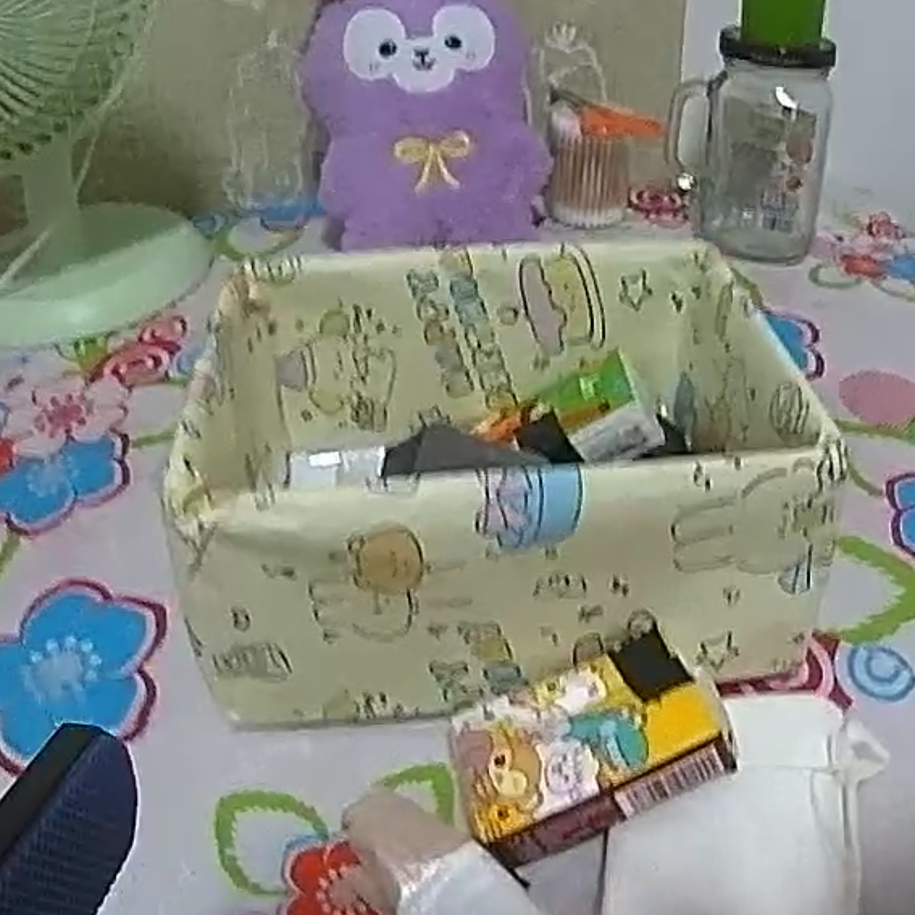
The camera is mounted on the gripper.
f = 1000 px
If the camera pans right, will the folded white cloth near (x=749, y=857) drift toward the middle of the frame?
yes
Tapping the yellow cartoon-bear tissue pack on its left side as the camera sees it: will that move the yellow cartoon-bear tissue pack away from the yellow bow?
yes
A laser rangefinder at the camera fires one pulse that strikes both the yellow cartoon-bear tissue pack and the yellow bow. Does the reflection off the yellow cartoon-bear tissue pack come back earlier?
yes
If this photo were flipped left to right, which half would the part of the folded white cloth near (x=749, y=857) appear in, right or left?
left
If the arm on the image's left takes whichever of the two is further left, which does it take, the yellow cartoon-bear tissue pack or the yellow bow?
the yellow bow
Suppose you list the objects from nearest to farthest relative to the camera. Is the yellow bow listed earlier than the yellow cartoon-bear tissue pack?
no
